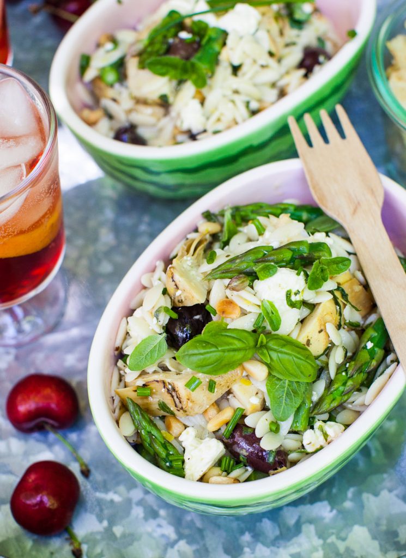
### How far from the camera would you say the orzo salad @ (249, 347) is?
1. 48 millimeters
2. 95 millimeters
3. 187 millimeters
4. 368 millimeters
4

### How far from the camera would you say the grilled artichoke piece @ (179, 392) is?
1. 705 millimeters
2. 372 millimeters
2

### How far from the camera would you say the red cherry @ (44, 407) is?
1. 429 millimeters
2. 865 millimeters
1

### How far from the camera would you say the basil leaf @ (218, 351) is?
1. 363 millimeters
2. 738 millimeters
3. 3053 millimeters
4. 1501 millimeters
1

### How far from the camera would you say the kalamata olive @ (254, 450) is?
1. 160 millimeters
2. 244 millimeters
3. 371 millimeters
3

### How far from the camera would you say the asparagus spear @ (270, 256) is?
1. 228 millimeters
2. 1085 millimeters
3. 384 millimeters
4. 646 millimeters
3

